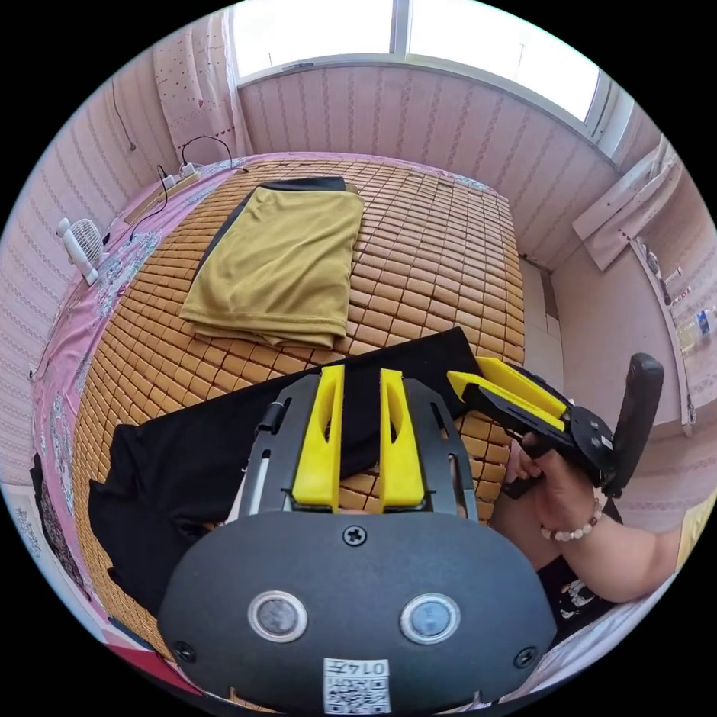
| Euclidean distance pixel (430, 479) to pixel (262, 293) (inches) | 12.4 |
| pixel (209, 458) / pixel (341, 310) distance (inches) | 11.1 |
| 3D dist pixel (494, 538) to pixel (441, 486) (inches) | 1.0 |
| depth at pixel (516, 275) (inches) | 13.9 |
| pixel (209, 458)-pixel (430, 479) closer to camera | pixel (430, 479) |
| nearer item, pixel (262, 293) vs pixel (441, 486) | pixel (441, 486) |
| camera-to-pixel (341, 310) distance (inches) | 11.8 |
